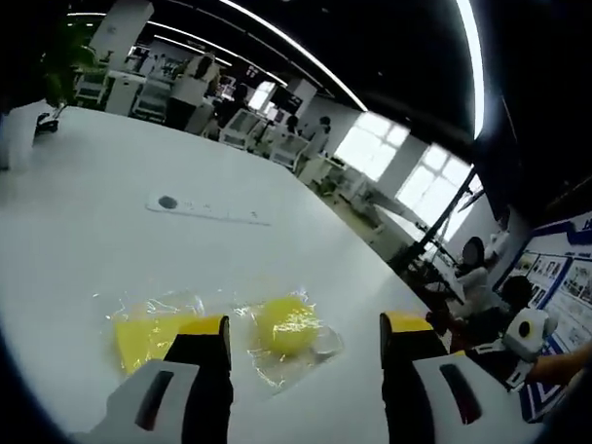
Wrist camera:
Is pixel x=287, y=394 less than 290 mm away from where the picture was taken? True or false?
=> True
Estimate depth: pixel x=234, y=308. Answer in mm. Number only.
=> 256
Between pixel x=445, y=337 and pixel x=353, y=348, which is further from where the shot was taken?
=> pixel x=445, y=337
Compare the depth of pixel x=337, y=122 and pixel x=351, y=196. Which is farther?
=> pixel x=337, y=122
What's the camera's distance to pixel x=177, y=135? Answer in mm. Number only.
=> 692
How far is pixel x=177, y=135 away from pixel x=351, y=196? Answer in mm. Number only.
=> 4621
